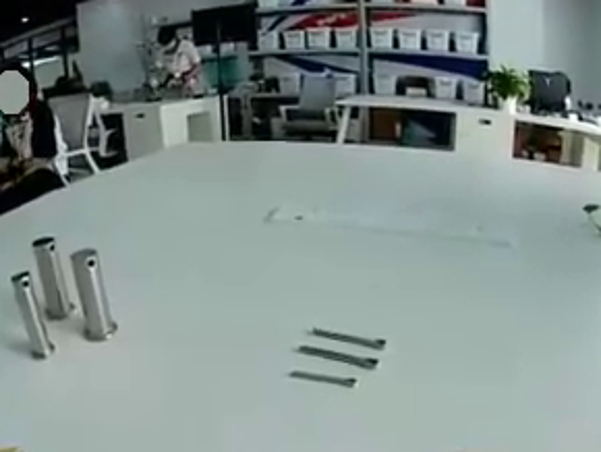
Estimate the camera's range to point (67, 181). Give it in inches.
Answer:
86.9
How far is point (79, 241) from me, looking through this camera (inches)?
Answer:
18.5
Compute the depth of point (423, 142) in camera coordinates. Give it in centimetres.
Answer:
447.6
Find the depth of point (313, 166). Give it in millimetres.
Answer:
826
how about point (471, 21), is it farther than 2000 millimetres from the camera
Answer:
Yes
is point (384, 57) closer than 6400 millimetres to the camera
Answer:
Yes
